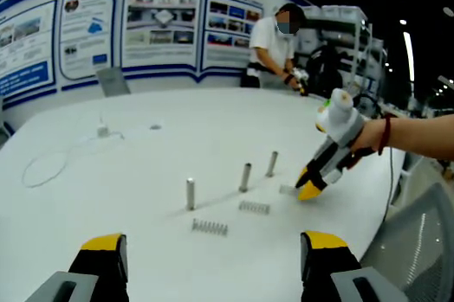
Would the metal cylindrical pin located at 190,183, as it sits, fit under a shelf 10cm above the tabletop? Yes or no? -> Yes
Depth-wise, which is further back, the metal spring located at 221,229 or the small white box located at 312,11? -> The small white box
